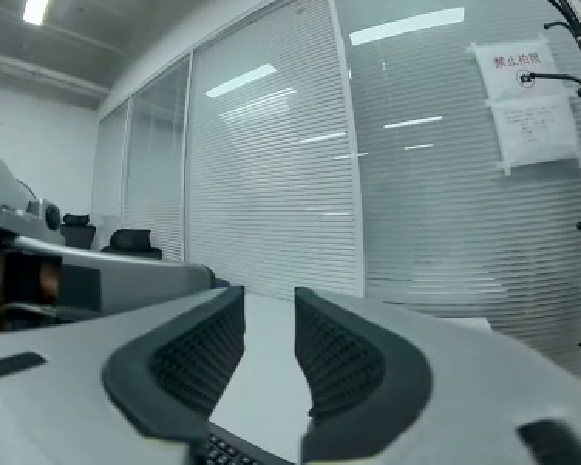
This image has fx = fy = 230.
[INFO] the spot at pixel (465, 260) camera depth (cm): 72
[INFO] the spot at pixel (110, 54) or the spot at pixel (203, 227) farther away: spot at pixel (110, 54)
[INFO] camera depth of the spot at pixel (332, 277) (cm): 96
[INFO] distance from camera to the spot at pixel (261, 51) (cm): 101
[INFO] the spot at pixel (204, 187) distance from viewpoint (cm): 129
[INFO] distance camera to the spot at pixel (288, 298) (cm): 108
